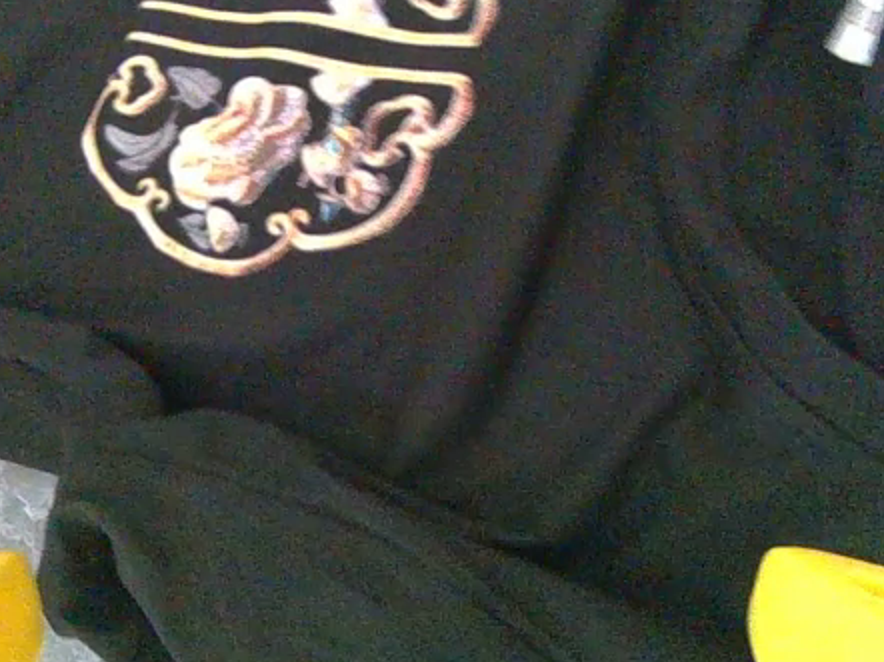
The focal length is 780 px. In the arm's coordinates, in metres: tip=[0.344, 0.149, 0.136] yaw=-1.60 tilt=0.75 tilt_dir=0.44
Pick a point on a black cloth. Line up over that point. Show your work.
Black cloth: at (435, 489)
Spot straight below the gripper: (568, 515)
Gap right in the picture ~ -0.035 m
Gap up in the picture ~ 0.006 m
Picture right, in the arm's axes = (cos(yaw), sin(yaw)) = (cos(-1.60), sin(-1.60)) = (-0.029, -1.000)
Picture up, in the arm's axes = (-sin(yaw), cos(yaw)) = (1.000, -0.029)
Move = gap right * picture right + gap up * picture up = -0.035 * (-0.029, -1.000) + 0.006 * (1.000, -0.029) = (0.007, 0.035) m
Goal = tip + move = (0.344, 0.149) + (0.007, 0.035) = (0.351, 0.184) m
Length of the move = sqrt(0.007**2 + 0.035**2) = 0.036 m
Lined up already (within 0.02 m)? 0.036 >= 0.02, so no
